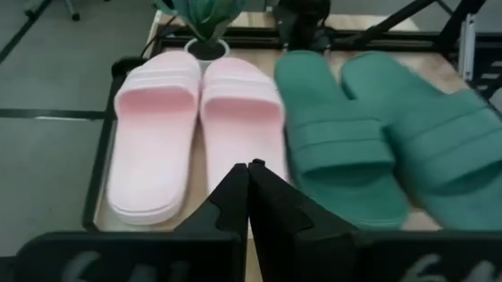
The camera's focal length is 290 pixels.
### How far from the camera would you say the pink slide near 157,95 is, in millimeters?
323 mm

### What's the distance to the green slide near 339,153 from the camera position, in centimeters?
28.6 cm

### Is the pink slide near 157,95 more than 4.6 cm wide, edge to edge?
yes

